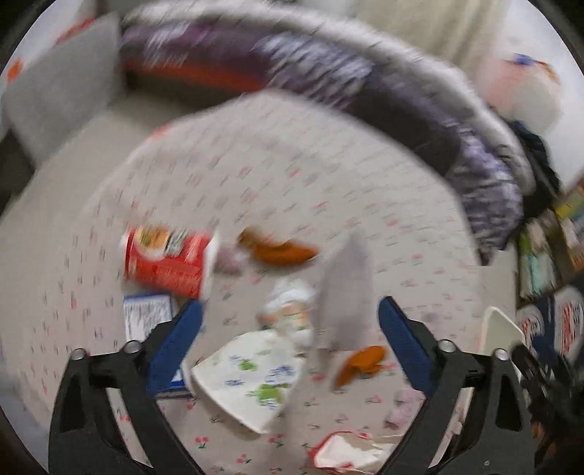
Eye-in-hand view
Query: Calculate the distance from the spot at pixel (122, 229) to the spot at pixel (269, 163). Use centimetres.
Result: about 22.2cm
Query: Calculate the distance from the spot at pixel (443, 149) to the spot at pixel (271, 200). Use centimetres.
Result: about 39.7cm
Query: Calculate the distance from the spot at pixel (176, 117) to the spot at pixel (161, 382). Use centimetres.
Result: about 97.4cm
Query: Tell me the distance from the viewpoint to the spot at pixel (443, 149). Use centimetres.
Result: about 38.2cm
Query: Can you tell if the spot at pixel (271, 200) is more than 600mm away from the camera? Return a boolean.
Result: false
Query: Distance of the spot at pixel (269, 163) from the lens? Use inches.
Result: about 12.1in
